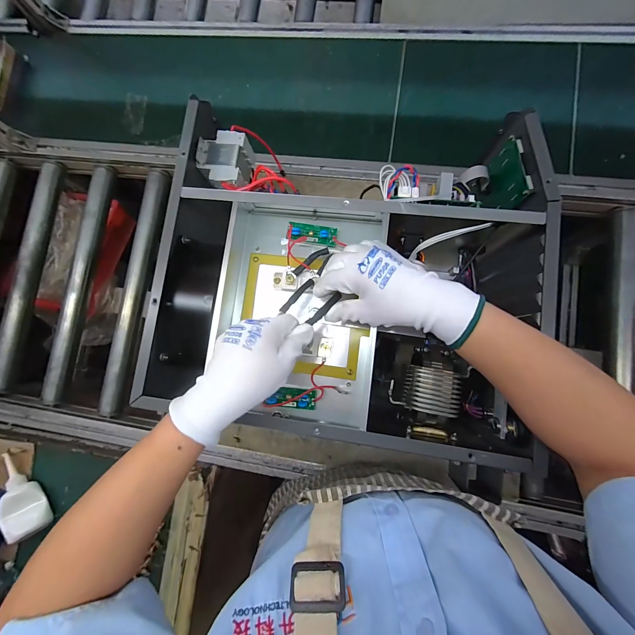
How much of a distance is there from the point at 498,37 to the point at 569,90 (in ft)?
0.633

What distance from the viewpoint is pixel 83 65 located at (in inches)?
30.34

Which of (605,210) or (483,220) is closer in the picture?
(483,220)

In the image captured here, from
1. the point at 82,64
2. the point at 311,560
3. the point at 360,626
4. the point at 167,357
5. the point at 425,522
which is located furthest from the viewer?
the point at 82,64

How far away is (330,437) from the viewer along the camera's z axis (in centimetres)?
31.8

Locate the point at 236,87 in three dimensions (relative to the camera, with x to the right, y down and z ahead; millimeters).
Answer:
(-201, -571, 703)

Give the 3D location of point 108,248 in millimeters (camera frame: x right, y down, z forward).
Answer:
(-654, -217, 887)

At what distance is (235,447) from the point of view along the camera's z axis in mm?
582

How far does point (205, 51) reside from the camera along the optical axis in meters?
0.737

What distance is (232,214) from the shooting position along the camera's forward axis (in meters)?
0.357

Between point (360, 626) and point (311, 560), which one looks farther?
point (311, 560)

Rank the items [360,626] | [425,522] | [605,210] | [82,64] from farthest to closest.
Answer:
[82,64], [605,210], [425,522], [360,626]

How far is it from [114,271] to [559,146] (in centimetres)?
123.3

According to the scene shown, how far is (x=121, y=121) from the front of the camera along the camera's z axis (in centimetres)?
70.8

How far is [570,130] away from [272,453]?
2.993ft

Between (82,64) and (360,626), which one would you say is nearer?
(360,626)

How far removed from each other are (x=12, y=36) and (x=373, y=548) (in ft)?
4.530

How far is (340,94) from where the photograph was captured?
642mm

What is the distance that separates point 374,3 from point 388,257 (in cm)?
84.8

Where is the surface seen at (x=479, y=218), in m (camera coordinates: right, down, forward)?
(0.191, -0.116, 0.334)

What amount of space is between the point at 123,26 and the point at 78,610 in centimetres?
120.8

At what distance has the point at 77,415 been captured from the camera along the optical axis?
680mm

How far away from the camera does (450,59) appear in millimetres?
645
